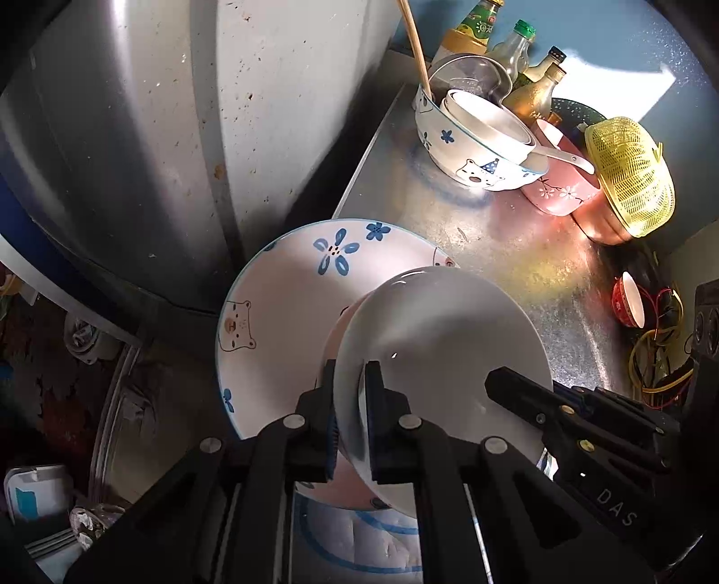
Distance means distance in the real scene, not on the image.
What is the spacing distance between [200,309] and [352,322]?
0.562 ft

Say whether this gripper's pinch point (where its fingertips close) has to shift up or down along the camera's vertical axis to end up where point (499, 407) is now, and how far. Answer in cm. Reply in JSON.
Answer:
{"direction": "down", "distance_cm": 2.4}

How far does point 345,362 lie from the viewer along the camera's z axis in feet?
0.320

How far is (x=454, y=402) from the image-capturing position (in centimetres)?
13.7

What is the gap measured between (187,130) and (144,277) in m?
0.137

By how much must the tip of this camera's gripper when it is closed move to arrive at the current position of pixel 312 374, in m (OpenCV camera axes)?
(-0.029, 0.013, 0.037)

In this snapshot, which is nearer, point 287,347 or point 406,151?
point 287,347

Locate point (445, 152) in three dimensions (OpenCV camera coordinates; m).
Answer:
(0.096, -0.163, 0.267)

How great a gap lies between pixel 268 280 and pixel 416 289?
9.3 cm

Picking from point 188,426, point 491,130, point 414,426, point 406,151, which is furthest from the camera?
point 188,426

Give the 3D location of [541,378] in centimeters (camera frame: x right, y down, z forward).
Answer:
(9.7, 4.2, 11.9)

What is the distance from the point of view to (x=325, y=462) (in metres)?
0.066

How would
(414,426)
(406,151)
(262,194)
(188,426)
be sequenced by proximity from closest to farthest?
(414,426) → (262,194) → (406,151) → (188,426)

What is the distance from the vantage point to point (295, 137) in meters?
0.204

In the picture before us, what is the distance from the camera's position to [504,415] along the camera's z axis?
123mm

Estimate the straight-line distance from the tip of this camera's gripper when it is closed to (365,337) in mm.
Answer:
25

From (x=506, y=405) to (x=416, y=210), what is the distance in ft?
0.744

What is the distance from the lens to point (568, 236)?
14.79 inches

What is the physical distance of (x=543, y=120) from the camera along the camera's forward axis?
328 millimetres

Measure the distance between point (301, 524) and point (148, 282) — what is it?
22.5 cm

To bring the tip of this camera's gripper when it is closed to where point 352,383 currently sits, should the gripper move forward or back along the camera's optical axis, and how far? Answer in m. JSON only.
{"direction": "back", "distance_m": 0.033}

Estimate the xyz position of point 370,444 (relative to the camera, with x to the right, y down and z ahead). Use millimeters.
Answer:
(3, 43, 73)

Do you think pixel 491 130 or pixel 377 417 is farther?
pixel 491 130

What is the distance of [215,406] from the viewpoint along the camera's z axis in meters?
0.797

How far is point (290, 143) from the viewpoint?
20.5cm

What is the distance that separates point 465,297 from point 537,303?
0.734ft

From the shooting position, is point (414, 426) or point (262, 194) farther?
point (262, 194)
